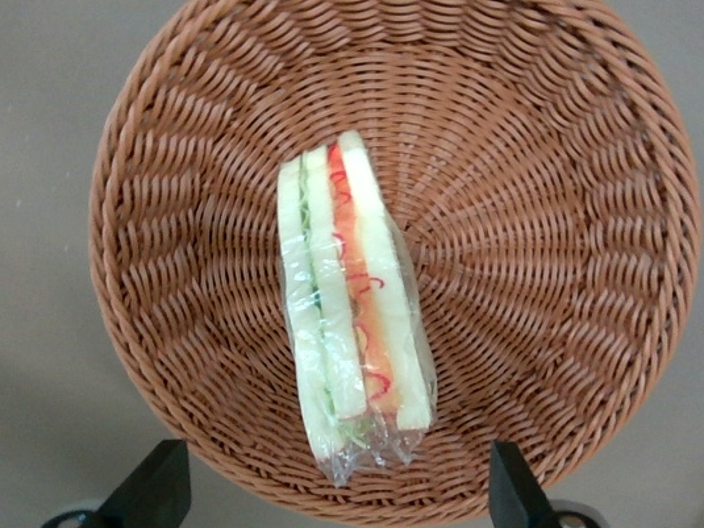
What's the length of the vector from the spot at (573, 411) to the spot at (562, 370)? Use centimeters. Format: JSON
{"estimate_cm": 2.4}
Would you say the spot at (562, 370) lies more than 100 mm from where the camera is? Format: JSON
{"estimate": true}
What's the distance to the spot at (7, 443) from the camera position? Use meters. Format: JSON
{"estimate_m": 0.348}
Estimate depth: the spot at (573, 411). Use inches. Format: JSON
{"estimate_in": 10.4}
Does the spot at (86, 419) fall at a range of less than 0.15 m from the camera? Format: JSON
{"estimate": false}
